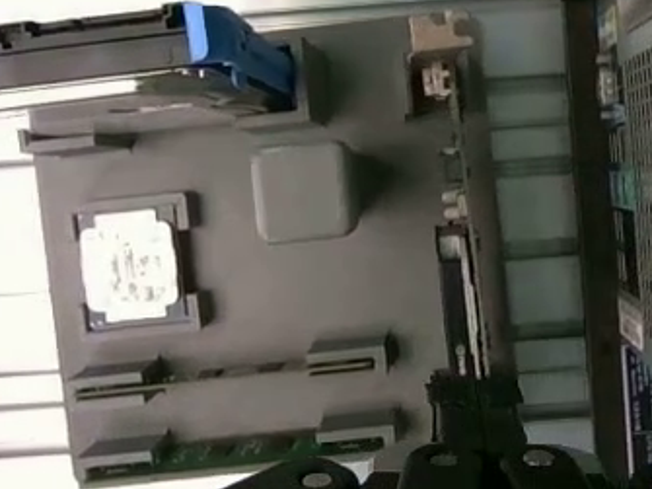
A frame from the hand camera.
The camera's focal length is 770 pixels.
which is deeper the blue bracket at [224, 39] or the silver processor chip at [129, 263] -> My answer is the silver processor chip.
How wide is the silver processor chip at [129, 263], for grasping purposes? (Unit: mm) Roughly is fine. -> I'd estimate 44 millimetres.
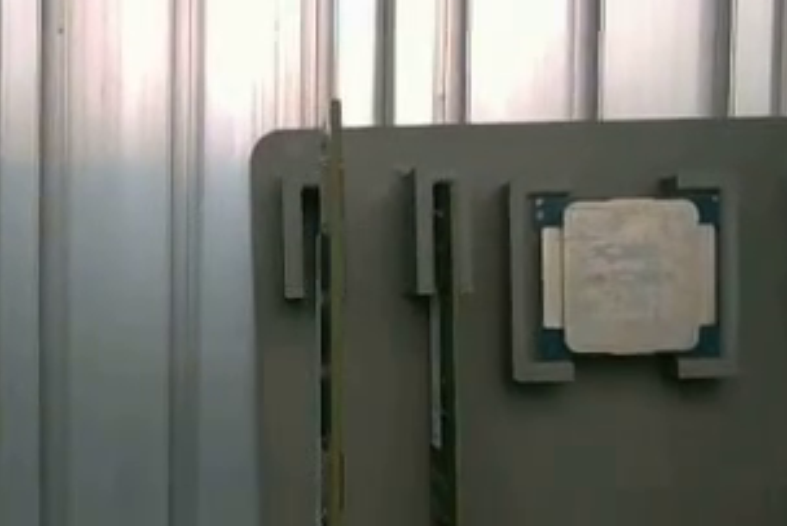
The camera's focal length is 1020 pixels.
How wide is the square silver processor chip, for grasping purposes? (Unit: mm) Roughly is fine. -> I'd estimate 48 millimetres.
